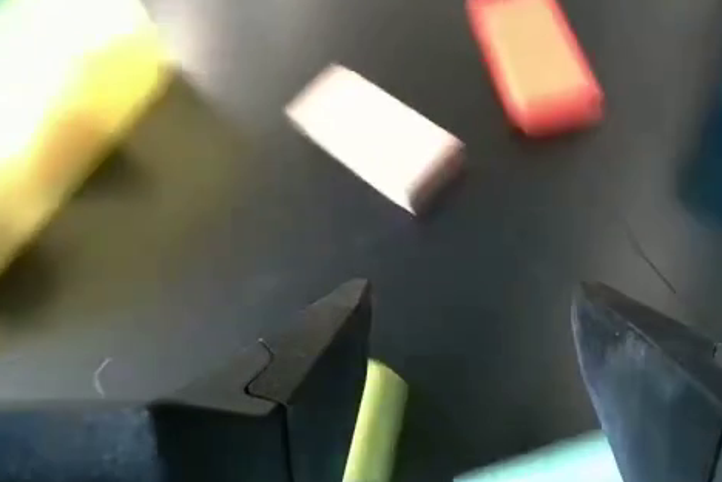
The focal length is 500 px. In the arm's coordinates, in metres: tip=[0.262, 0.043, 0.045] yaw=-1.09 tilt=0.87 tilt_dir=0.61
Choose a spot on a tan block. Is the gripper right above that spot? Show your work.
Tan block: pixel (378, 136)
Going straight down, the gripper lands at: (493, 362)
Error right in the picture ≈ -0.035 m
Error up in the picture ≈ 0.078 m
Picture right, in the arm's axes = (cos(yaw), sin(yaw)) = (cos(-1.09), sin(-1.09)) = (0.462, -0.887)
Picture up, in the arm's axes = (-sin(yaw), cos(yaw)) = (0.887, 0.462)
Move = error right × picture right + error up × picture up = -0.035 × (0.462, -0.887) + 0.078 × (0.887, 0.462) = (0.053, 0.067) m
New position = tip + move = (0.262, 0.043) + (0.053, 0.067) = (0.315, 0.110) m
Distance to move = √(0.053² + 0.067²) = 0.085 m
Lined up (within 0.02 m)? 0.085 ≥ 0.02, so no
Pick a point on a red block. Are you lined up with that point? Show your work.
Red block: pixel (534, 54)
Going straight down, the gripper lands at: (493, 362)
Error right in the picture ≈ 0.024 m
Error up in the picture ≈ 0.111 m
Picture right, in the arm's axes = (cos(yaw), sin(yaw)) = (cos(-1.09), sin(-1.09)) = (0.462, -0.887)
Picture up, in the arm's axes = (-sin(yaw), cos(yaw)) = (0.887, 0.462)
Move = error right × picture right + error up × picture up = 0.024 × (0.462, -0.887) + 0.111 × (0.887, 0.462) = (0.110, 0.030) m
New position = tip + move = (0.262, 0.043) + (0.110, 0.030) = (0.372, 0.073) m
Distance to move = √(0.110² + 0.030²) = 0.114 m
Lined up (within 0.02 m)? 0.114 ≥ 0.02, so no
